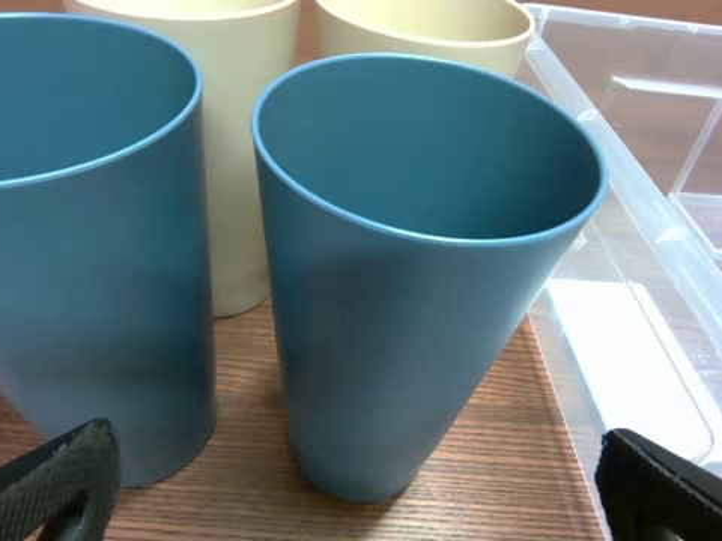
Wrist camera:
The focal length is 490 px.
how far do my fingers have to go to hit the light-blue cup near (436, 179), each way
[A] right: 3 cm, up: 2 cm, forward: 10 cm
[B] left: 3 cm, down: 2 cm, forward: 10 cm
[C] left: 3 cm, up: 2 cm, forward: 10 cm
[D] right: 3 cm, down: 2 cm, forward: 10 cm
Answer:
[A] right: 3 cm, up: 2 cm, forward: 10 cm
Is the container near (686, 314) located at the right of the gripper, in this picture?
[A] No
[B] Yes
Answer:
[B] Yes
What's the along-axis gap between the gripper tips and the container near (686, 314)?
[A] 7 cm
[B] 4 cm
[C] 1 cm
[D] 2 cm
Answer:
[A] 7 cm
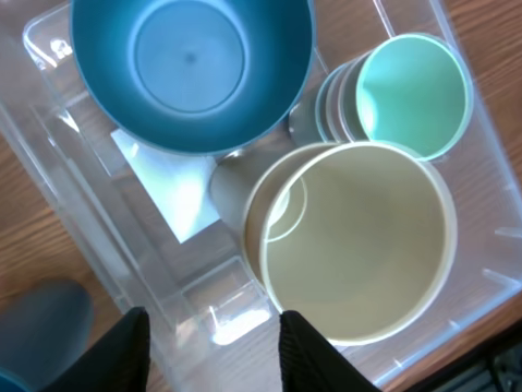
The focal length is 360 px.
how far do my fingers have to go to hit the blue bowl near (195, 64), each way
[A] left: 2 cm, up: 4 cm, forward: 26 cm
[B] left: 2 cm, down: 4 cm, forward: 26 cm
Answer:
[A] left: 2 cm, up: 4 cm, forward: 26 cm
Is the container near (183, 276) located at the right of the gripper, in this picture?
[A] No
[B] Yes
Answer:
[A] No
What's the along-axis gap between the gripper tips and the container near (183, 276)?
[A] 21 cm
[B] 15 cm
Answer:
[A] 21 cm
